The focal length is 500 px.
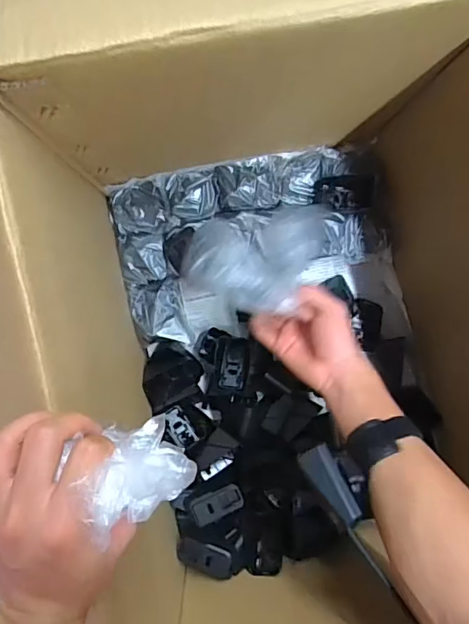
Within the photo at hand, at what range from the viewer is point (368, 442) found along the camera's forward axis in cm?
43.8

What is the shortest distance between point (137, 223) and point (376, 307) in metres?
0.34

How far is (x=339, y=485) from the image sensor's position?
0.43 m

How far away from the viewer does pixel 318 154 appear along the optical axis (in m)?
0.62

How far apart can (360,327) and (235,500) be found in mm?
288

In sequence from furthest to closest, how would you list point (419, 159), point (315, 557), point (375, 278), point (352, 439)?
1. point (375, 278)
2. point (315, 557)
3. point (419, 159)
4. point (352, 439)

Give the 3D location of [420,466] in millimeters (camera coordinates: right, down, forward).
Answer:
(148, 124, 396)

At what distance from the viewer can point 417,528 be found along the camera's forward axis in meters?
0.37

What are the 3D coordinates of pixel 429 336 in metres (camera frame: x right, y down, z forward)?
(0.254, 0.032, 0.647)

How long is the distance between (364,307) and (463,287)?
0.601 feet

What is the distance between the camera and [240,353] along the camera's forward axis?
2.195 ft

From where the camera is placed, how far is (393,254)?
661 mm

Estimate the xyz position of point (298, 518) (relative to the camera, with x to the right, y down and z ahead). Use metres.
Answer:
(0.080, 0.260, 0.624)

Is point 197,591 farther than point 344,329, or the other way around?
point 197,591

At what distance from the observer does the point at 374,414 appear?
445 millimetres

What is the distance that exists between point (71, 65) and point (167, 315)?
34.3cm

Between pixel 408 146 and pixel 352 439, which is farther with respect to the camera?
pixel 408 146

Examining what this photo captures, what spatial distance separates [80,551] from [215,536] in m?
0.42

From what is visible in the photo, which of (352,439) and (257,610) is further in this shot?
(257,610)

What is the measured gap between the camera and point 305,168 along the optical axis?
620 millimetres

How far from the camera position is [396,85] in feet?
1.52

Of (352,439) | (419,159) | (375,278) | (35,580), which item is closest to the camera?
(35,580)

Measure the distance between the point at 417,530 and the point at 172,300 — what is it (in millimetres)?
387
